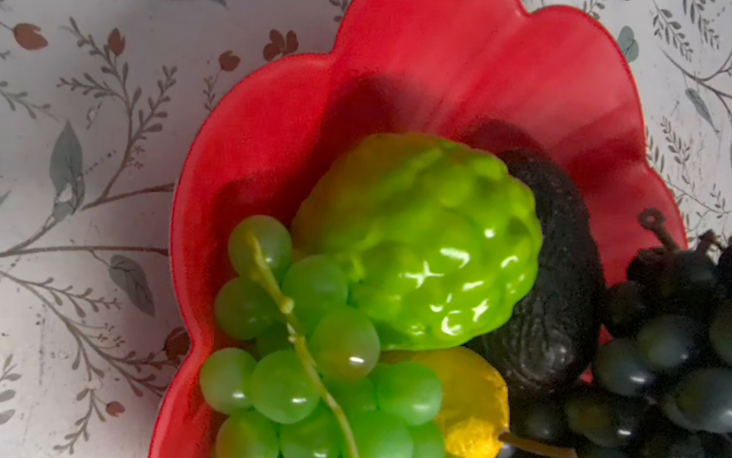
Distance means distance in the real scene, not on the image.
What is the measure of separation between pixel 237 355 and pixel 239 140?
0.190 ft

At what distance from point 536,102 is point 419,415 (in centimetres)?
14.7

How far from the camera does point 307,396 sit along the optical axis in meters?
0.145

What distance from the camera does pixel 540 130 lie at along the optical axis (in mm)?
275

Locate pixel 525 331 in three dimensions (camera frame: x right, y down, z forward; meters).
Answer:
(0.055, 0.037, 0.228)

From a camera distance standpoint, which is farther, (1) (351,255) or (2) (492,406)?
(2) (492,406)

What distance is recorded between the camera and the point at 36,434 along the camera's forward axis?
0.495 ft

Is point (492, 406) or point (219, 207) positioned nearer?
point (219, 207)

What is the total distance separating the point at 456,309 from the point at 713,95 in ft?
1.035

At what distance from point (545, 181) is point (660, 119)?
0.181m

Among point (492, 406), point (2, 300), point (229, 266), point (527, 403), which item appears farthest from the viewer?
point (527, 403)

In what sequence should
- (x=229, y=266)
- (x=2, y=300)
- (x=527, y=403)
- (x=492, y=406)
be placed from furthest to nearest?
(x=527, y=403) > (x=492, y=406) > (x=229, y=266) > (x=2, y=300)

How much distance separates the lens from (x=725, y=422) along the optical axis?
0.193 metres

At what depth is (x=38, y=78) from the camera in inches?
6.30

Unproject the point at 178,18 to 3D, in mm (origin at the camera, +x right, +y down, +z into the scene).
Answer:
(-65, -68, 193)

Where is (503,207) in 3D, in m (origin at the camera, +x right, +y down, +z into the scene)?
(0.036, -0.004, 0.182)

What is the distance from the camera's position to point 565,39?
0.822 feet

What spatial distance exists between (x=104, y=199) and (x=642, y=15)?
12.57 inches

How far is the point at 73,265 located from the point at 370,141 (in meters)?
0.103

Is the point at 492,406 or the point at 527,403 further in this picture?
the point at 527,403

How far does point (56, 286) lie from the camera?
159 millimetres

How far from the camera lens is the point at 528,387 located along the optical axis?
9.31 inches

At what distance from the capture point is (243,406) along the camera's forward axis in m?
0.152
